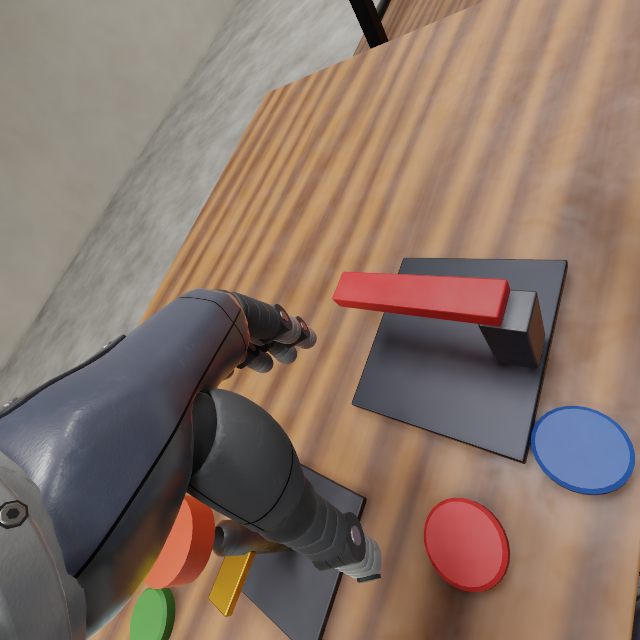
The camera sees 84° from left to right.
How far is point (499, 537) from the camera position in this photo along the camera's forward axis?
0.254 metres

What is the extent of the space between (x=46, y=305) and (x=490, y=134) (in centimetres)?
451.6

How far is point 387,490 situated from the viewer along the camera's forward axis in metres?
0.323

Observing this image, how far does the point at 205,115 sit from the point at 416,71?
369.6cm

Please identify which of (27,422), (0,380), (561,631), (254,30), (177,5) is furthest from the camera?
(177,5)

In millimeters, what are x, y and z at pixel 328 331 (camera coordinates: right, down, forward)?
(11, 14, 444)

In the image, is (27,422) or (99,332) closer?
(27,422)

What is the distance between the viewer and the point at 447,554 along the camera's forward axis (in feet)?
0.873

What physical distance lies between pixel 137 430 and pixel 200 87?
5120mm

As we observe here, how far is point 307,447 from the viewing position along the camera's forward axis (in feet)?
1.272

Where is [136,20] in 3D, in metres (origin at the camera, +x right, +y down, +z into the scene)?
(-2.123, -3.464, 4.115)

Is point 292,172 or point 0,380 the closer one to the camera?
point 292,172

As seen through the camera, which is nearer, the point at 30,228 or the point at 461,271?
the point at 461,271

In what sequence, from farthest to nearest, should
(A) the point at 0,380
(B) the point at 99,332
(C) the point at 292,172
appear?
(A) the point at 0,380 > (B) the point at 99,332 > (C) the point at 292,172

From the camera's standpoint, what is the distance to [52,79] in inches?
142.14

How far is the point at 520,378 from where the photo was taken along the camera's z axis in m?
0.293

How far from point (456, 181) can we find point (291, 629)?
0.495 m

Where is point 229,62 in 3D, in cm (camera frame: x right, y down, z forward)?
(-101.0, -287.2, 396.9)

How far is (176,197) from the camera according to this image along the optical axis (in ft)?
10.027

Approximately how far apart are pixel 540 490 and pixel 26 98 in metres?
4.979

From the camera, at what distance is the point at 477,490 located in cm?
28.5

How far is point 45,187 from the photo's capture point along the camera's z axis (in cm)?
367.6

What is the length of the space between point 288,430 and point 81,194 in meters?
4.617
